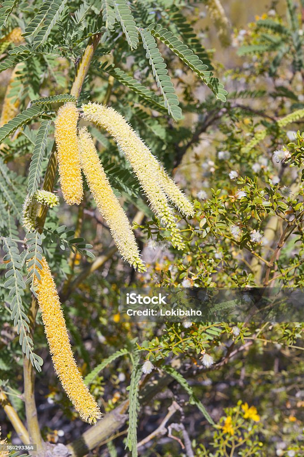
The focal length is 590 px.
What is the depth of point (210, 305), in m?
0.37
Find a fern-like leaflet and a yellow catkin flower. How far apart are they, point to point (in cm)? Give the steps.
Fern-like leaflet: pixel (161, 74), depth ≈ 32.5 cm
Yellow catkin flower: pixel (63, 346), depth ≈ 30.5 cm
Gap across the image ≈ 15.4 cm
Depth gap = 32.5 − 30.5 = 2.0 cm
Straight-line distance = √(gap across the image² + depth gap²) = √(15.4² + 2.0²) = 15.5 cm
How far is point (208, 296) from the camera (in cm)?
36.7
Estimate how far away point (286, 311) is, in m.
0.38
